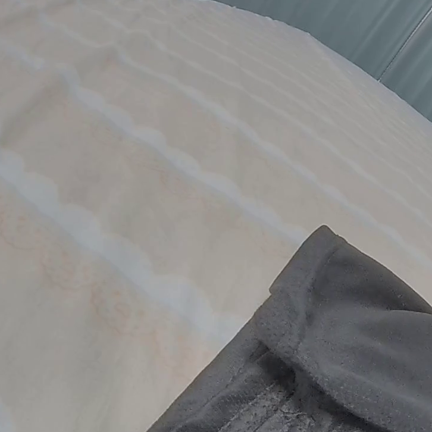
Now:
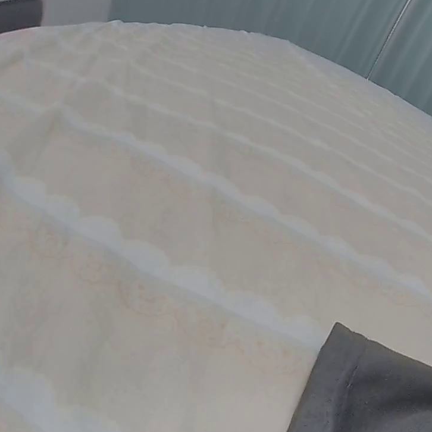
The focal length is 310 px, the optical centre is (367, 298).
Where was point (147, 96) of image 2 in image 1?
[186, 57]
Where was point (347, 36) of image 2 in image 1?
[365, 37]
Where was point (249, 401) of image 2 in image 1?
[251, 269]
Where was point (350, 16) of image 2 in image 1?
[371, 19]
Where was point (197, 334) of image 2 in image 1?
[218, 220]
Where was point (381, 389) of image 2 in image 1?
[353, 277]
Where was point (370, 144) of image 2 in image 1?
[371, 132]
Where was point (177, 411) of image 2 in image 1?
[196, 262]
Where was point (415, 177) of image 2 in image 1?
[406, 165]
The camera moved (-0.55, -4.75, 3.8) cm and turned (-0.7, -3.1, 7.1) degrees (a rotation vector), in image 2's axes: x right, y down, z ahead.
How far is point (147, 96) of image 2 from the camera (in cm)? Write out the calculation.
Same point in image 1: (186, 57)
Lens distortion: too large to triangulate
Depth ≈ 21.5 cm
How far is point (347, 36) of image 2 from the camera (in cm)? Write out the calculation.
Same point in image 1: (365, 37)
Lens distortion: too large to triangulate
Depth ≈ 113.4 cm
